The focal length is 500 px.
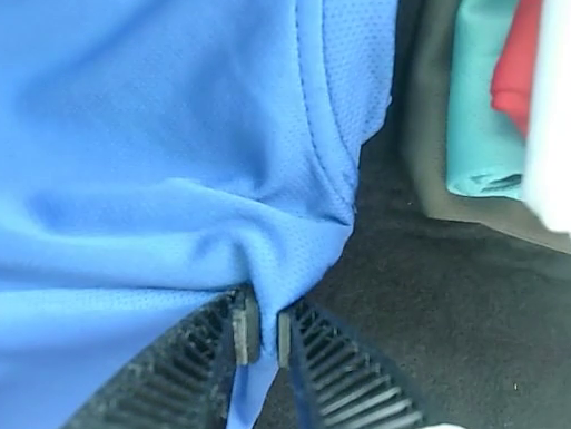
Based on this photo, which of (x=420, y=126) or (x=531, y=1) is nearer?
(x=531, y=1)

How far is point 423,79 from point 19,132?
0.384 feet

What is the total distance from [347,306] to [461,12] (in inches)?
3.89

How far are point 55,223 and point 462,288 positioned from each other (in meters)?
0.13

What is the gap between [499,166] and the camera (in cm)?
12.0

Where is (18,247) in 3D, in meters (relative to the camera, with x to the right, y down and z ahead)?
(-0.075, 0.009, 0.142)

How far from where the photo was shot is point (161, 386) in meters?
0.09

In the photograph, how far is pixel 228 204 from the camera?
5.35 inches

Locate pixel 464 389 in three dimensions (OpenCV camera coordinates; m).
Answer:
(0.065, 0.064, 0.186)

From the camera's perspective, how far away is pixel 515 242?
174 mm

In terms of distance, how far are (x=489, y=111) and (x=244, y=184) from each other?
6.4 cm

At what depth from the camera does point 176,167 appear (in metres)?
0.14

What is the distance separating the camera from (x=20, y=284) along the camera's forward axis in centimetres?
14.6

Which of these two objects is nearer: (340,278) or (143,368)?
(143,368)

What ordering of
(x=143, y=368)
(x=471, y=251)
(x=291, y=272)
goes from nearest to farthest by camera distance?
(x=143, y=368), (x=291, y=272), (x=471, y=251)

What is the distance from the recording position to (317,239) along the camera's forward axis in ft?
0.44

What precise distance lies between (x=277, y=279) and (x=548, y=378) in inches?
4.78

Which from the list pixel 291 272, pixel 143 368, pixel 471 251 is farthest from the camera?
pixel 471 251

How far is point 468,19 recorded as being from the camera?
0.13m

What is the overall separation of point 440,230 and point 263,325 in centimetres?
7.7

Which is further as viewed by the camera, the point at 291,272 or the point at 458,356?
the point at 458,356

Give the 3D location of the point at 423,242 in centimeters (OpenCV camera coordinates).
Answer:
(4.7, 0.9, 17.3)

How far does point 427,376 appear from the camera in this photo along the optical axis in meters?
0.18
